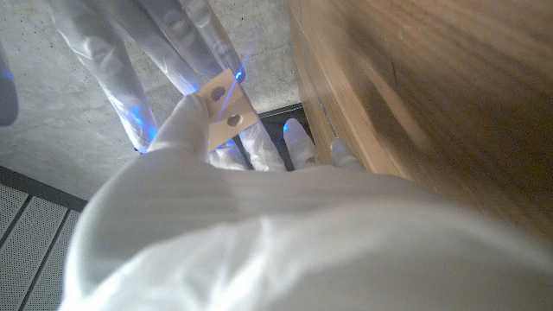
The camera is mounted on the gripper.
Measured point to point, the surface at (92, 183) and the surface at (452, 146) are 1631 millimeters apart.
Measured point to point, the surface at (445, 22) and the surface at (62, 69) are 1039 millimeters apart.
Measured point to point, the surface at (84, 170) and the surface at (54, 73) are 597 millimeters apart.
